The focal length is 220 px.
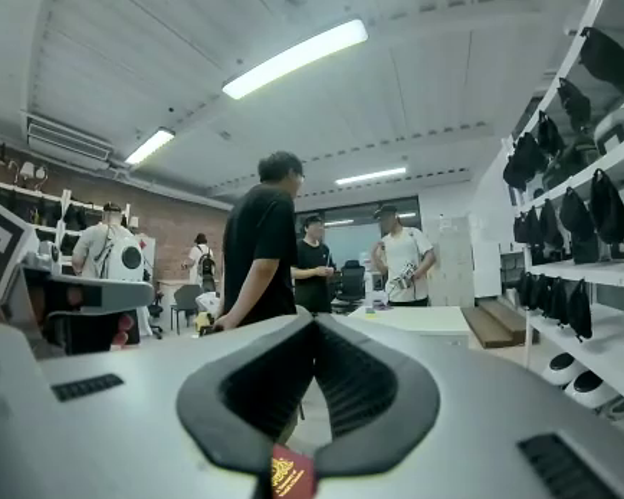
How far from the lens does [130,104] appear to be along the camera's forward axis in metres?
1.745

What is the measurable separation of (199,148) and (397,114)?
3.001 meters

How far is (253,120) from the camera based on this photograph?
2.383 meters

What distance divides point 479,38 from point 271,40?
1835 mm

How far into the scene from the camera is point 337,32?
92.0 cm

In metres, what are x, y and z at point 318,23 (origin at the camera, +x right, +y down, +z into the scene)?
(0.038, -1.687, 1.105)

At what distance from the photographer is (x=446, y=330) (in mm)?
1108

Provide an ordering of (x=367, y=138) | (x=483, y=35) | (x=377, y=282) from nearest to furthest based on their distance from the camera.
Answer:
(x=483, y=35), (x=367, y=138), (x=377, y=282)

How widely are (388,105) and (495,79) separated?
4.186 feet

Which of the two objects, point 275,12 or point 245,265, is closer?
point 245,265

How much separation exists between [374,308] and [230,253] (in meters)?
1.346

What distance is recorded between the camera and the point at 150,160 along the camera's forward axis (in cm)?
318.5

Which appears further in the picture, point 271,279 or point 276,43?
point 276,43

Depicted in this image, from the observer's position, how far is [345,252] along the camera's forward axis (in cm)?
519.5

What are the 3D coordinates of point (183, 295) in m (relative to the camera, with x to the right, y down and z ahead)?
(-1.985, 0.766, 3.141)

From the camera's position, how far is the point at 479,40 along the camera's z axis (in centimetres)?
103.4

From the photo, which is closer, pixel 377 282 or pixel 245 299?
pixel 245 299

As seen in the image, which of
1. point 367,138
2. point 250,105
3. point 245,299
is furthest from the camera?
point 367,138

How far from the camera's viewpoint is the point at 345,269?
15.315 feet

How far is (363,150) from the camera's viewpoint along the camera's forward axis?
3.181 m

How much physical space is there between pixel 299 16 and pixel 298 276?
221.5cm

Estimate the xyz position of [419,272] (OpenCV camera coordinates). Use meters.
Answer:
(0.905, 0.216, 1.749)

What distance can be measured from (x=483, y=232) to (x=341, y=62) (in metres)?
4.095
